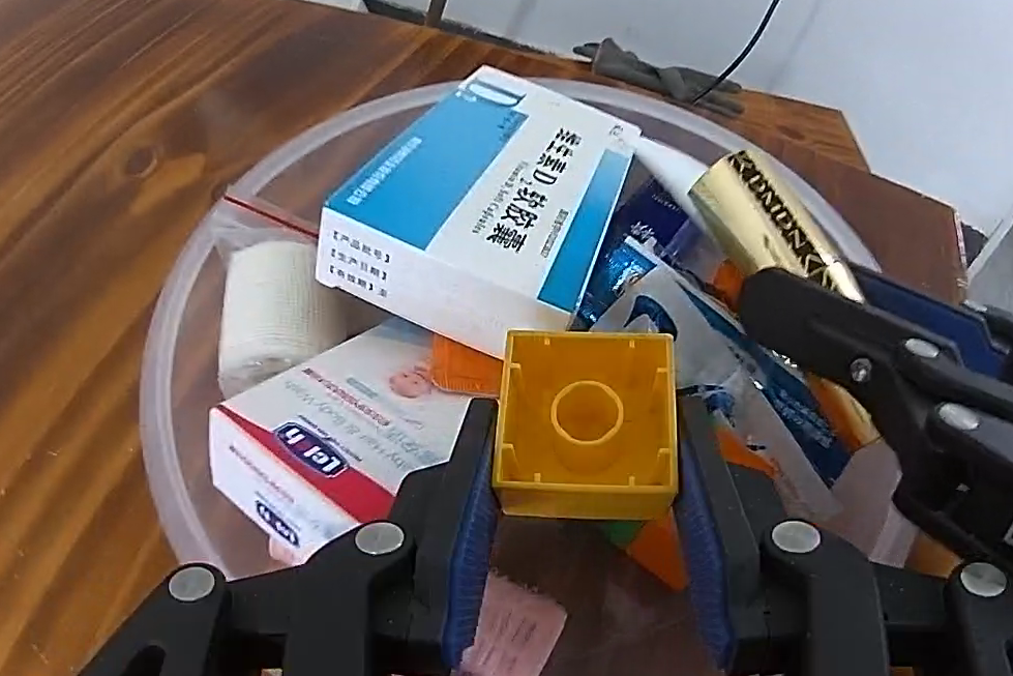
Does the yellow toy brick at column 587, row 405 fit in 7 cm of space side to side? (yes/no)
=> yes
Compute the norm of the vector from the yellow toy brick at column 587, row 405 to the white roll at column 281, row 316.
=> They're about 9.0 cm apart.
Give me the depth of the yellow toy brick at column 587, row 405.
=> Estimated at 10.5 cm.
